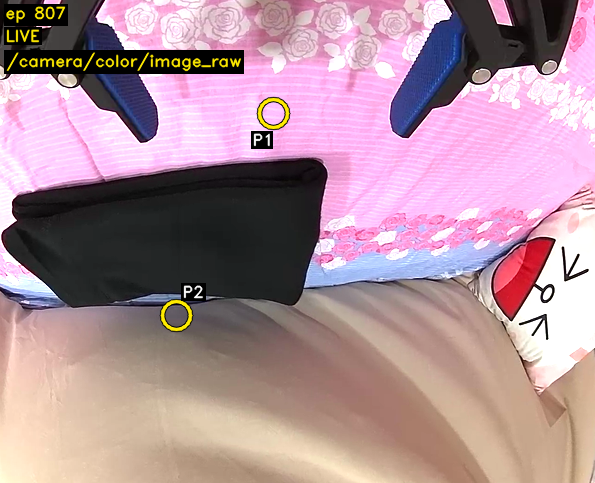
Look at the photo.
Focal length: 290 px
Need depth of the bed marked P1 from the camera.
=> 18.0 cm.
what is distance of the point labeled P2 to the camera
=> 40.0 cm.
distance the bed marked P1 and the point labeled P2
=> 34.3 cm.
